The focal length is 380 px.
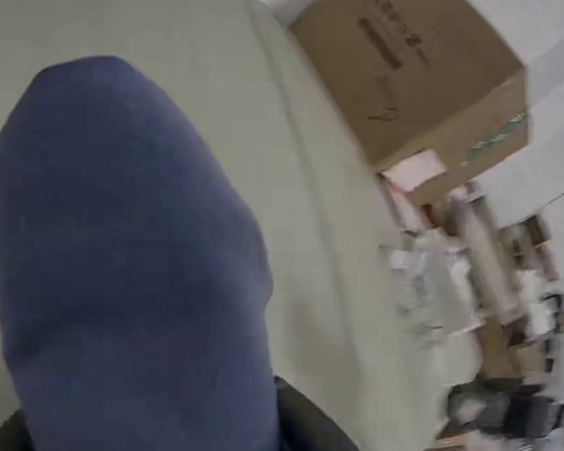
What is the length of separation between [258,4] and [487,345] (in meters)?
1.51

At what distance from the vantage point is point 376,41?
3.319 feet

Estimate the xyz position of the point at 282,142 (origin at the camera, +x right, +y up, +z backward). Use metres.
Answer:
(0.003, 0.123, -0.557)

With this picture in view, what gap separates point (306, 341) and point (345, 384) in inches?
3.36

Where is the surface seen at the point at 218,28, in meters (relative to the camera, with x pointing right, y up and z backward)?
(-0.095, 0.351, -0.604)

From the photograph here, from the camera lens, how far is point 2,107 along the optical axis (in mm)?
197

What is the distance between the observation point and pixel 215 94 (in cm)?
46.0

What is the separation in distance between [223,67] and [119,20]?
0.19m

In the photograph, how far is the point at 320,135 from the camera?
2.445 feet

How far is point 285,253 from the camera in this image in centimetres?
41.4

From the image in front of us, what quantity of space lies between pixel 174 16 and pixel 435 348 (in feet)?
2.74

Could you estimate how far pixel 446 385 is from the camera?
0.79 meters

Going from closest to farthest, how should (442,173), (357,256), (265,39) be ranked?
(357,256) → (265,39) → (442,173)

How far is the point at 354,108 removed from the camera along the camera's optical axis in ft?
3.38

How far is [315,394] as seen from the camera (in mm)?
351

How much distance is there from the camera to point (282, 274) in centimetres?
39.3

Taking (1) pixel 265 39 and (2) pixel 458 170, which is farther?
(2) pixel 458 170

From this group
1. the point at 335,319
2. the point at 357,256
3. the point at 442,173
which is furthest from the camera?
the point at 442,173

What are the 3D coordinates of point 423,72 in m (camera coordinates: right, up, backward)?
(0.396, 0.390, -0.926)

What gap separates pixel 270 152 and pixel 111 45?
251mm

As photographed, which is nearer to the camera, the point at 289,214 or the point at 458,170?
the point at 289,214

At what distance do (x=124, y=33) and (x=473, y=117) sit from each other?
86.7 centimetres

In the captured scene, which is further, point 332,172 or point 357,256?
point 332,172
